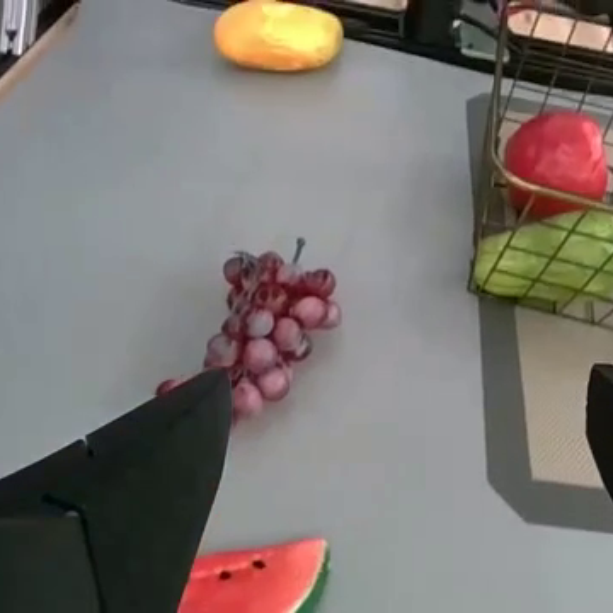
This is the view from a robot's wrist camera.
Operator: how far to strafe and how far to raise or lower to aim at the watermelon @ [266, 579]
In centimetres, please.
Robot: left by 5.6, down by 14.5
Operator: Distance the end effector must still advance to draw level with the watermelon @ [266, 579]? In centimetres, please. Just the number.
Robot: 9.0
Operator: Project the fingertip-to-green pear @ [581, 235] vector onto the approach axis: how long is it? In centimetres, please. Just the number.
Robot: 19.7
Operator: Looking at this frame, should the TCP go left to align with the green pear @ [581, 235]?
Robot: No
